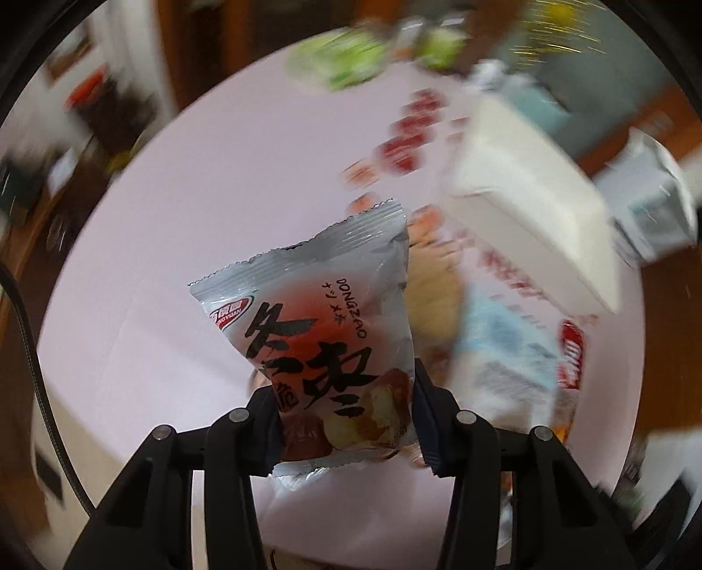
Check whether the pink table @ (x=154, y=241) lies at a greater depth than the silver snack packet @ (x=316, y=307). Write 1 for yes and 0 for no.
1
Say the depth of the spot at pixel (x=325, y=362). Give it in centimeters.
8.9 cm
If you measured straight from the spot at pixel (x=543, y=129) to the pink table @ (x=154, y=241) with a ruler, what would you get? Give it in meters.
0.690 m
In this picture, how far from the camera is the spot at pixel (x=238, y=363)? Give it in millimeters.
216 mm
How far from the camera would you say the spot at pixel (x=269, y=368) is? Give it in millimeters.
89 mm
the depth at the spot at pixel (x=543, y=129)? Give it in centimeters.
37.0 cm
